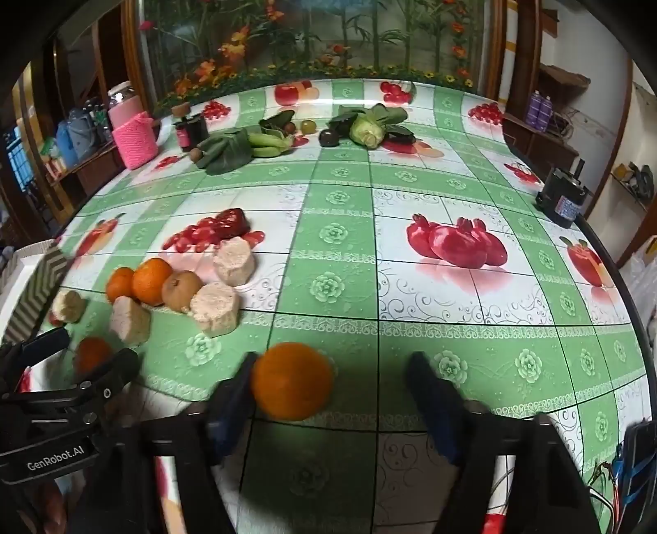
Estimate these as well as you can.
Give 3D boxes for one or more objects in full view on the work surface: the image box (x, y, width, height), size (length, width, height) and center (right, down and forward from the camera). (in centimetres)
1. orange fruit: [251, 342, 82, 79], [3.1, 2.9, 3.1], [-1.4, 5.1, 9.7] cm
2. beige cylindrical food piece: [188, 281, 51, 56], [2.7, 2.6, 1.7], [-6.2, 2.4, 13.2] cm

